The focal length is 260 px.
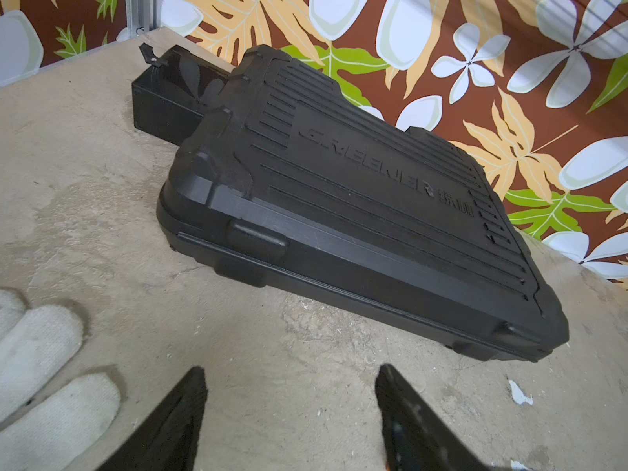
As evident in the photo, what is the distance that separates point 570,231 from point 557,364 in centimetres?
36.9

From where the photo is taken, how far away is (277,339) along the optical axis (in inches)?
8.05

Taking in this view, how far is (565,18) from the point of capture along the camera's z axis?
37.0 cm

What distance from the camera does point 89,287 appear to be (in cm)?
16.4

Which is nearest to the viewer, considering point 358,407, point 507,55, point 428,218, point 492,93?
point 358,407

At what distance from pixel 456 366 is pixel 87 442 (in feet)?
0.959

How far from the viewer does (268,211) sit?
0.169m

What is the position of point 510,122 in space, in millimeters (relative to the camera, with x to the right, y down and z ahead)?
(327, -178, 465)

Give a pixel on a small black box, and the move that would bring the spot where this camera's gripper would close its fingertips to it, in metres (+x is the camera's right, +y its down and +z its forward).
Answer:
(166, 102), offset (-0.132, -0.166, 0.140)

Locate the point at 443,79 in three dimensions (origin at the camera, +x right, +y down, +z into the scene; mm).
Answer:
(205, -234, 435)

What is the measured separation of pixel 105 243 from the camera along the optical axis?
0.602ft

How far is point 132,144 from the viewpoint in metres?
0.242

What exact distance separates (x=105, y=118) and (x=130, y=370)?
0.228m

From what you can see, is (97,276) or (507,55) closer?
(97,276)

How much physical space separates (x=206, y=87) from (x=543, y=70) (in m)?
0.479

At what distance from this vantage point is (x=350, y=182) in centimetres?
22.8

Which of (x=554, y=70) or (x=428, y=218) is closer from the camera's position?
(x=428, y=218)

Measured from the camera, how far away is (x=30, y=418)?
119mm
